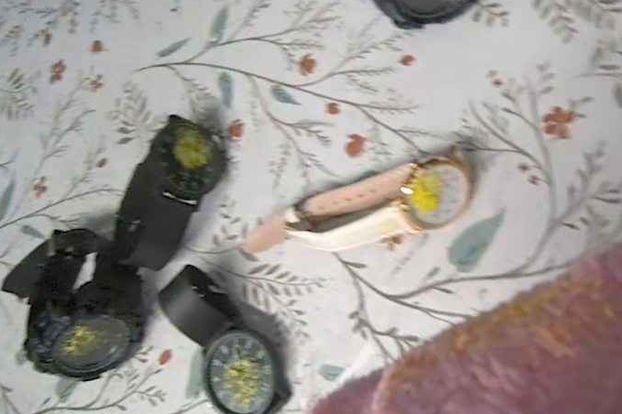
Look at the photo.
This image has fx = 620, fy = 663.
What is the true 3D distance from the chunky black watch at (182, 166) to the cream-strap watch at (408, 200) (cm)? Looks like 12.8 cm.
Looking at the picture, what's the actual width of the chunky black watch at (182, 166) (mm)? Close to 38 mm.
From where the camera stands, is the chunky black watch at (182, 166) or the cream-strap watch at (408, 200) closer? The cream-strap watch, by the look of it.
